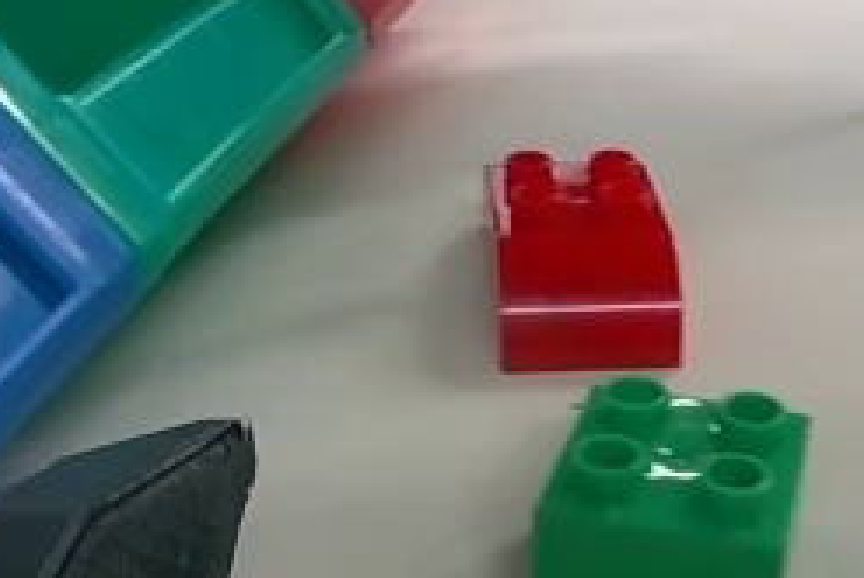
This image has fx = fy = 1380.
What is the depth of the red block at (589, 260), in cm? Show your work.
Physical span ≈ 3.2 cm
Opposite edges: (494, 260), (676, 260)
Apparent span = 676 − 494 = 182 px
Distance from the camera = focal length × physical span / apparent span = 1380 × 3.2 / 182 = 24.3 cm
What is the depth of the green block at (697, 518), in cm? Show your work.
Physical span ≈ 3.2 cm
Opposite edges: (542, 494), (787, 533)
Apparent span = √((787 − 542)² + (533 − 494)²) = 248 px
Distance from the camera = focal length × physical span / apparent span = 1380 × 3.2 / 248 = 17.8 cm
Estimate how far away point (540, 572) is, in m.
0.18
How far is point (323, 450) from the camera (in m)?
0.22
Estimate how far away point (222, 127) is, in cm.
24.5
